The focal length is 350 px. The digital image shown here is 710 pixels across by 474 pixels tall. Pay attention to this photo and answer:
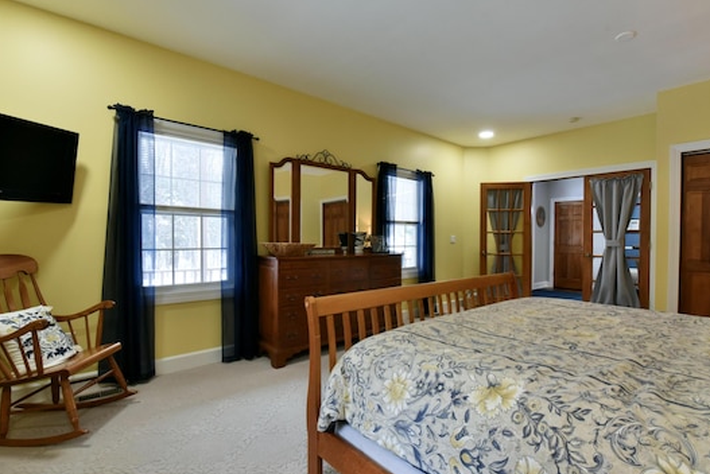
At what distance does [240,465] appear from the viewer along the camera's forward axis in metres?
1.89

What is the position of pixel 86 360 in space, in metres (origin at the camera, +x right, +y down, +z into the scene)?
(-1.61, 0.75, 2.29)

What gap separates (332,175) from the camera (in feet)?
13.5

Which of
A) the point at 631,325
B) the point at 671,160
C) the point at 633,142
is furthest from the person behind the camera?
the point at 633,142

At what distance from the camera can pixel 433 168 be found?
526 centimetres

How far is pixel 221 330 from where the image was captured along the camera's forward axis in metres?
3.42

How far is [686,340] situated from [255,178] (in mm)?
3406

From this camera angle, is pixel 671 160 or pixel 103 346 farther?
pixel 671 160

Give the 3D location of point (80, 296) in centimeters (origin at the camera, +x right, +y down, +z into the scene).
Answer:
(-203, 45, 283)

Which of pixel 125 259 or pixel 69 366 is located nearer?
pixel 69 366

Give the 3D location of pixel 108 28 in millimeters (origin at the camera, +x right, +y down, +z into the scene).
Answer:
(-1855, -1584, 2900)

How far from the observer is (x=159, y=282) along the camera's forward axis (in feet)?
10.3

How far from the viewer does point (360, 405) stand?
1.42 m

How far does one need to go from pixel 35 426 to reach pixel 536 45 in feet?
14.2

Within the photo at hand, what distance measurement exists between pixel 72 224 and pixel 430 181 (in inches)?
156

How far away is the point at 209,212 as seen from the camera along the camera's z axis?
11.0ft

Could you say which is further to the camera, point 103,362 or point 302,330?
point 302,330

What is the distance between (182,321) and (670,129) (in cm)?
508

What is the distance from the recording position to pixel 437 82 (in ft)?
11.4

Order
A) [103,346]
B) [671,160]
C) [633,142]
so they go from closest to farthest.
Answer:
[103,346], [671,160], [633,142]

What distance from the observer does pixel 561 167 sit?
478 cm

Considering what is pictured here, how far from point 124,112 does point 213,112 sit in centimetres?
70

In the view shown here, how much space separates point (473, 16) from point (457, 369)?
2383 millimetres
